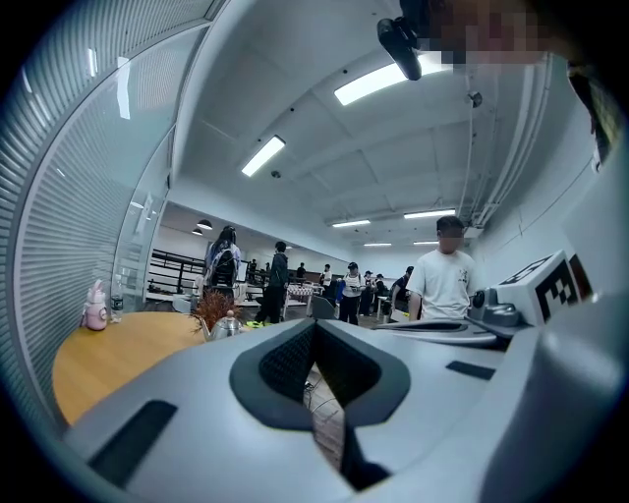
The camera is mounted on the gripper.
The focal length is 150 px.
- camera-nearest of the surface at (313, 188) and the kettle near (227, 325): kettle near (227, 325)
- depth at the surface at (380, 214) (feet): 16
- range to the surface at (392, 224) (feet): 18
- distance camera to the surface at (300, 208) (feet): 17
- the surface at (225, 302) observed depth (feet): 2
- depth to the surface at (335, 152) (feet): 9
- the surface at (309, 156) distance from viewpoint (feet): 10
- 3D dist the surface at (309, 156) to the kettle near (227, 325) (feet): 12
